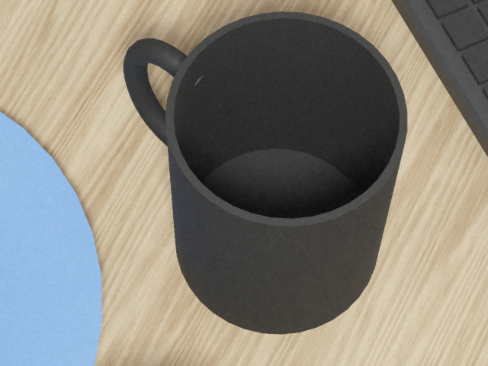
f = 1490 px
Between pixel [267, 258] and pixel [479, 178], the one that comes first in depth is pixel [267, 258].
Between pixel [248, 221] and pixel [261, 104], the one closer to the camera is pixel [248, 221].
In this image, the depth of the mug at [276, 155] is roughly 0.663m.
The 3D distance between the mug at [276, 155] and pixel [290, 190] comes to 0.018m.
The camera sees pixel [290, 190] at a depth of 0.656m.
